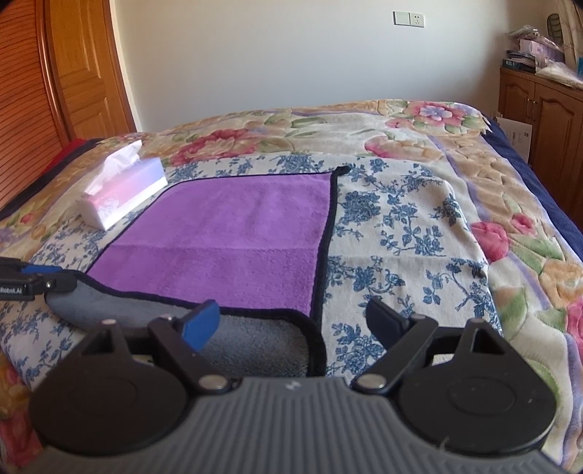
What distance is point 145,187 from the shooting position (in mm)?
411

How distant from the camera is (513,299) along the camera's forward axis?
20.2 centimetres

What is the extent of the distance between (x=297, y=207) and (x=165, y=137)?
0.760 m

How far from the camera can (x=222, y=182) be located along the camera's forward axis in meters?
0.414

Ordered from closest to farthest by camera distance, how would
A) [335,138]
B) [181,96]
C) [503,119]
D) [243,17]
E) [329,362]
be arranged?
[329,362]
[335,138]
[503,119]
[243,17]
[181,96]

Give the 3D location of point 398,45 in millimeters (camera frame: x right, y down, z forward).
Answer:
(584, -1079, 1132)

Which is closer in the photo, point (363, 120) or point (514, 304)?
point (514, 304)

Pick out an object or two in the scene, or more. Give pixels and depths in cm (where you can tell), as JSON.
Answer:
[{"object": "wooden door", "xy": [84, 69]}, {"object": "grey strip", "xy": [255, 332], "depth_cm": 17.4}]

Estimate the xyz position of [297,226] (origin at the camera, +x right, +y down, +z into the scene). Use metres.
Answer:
(0.005, -0.013, 0.292)

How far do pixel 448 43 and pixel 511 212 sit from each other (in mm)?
1397

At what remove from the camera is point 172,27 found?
4.023ft

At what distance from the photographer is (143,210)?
1.233ft

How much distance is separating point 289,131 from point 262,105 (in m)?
1.022

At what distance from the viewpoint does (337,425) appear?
43 millimetres

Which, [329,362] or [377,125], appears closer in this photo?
[329,362]

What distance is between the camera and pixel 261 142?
64.2cm

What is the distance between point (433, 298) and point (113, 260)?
346 millimetres

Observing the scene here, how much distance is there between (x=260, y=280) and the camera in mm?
231
